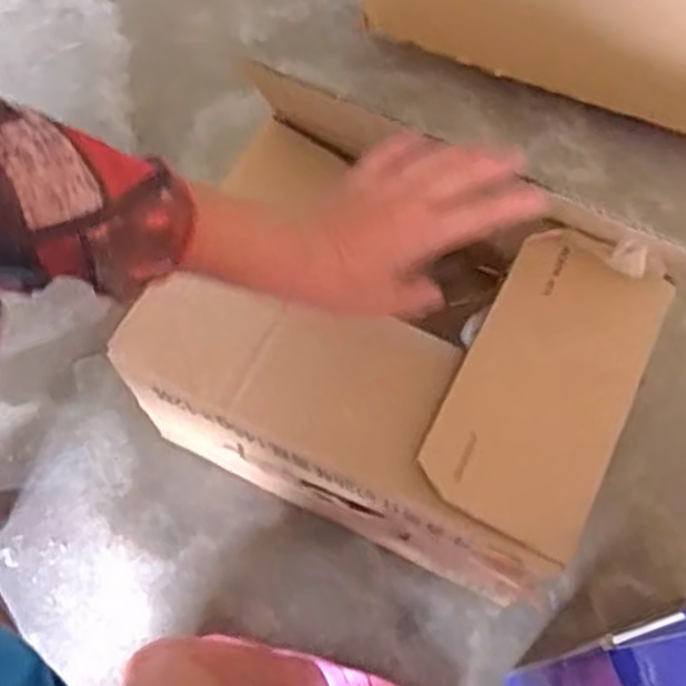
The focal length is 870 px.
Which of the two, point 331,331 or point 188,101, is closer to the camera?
point 331,331

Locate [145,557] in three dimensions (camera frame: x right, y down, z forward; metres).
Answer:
(-0.166, 0.180, 0.737)

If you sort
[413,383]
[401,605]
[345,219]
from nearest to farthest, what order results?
[345,219] < [413,383] < [401,605]

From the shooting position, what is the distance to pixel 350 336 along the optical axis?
584 millimetres

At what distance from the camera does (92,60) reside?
0.926m

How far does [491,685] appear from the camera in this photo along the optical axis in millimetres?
706

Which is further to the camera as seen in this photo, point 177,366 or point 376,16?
point 376,16

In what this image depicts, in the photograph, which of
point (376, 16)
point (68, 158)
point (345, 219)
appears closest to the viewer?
point (68, 158)

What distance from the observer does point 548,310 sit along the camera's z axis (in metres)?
0.586

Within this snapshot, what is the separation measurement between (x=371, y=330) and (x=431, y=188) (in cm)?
12.8

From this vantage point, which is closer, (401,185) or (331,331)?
(401,185)

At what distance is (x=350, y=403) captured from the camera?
57.1 centimetres

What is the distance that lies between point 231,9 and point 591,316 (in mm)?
581

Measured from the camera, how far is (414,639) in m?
0.721

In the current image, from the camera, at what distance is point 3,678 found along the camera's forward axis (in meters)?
0.337

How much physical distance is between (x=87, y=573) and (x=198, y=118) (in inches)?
18.57

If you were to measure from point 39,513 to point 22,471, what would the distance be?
0.135ft

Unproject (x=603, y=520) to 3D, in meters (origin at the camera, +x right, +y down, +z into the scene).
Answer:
(0.220, 0.149, 0.743)

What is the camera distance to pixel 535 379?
1.884 feet

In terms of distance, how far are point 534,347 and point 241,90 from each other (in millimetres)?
496

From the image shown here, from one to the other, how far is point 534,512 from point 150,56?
658 mm

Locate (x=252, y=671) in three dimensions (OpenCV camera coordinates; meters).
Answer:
(-0.065, 0.234, 0.632)

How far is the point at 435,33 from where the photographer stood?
820 millimetres
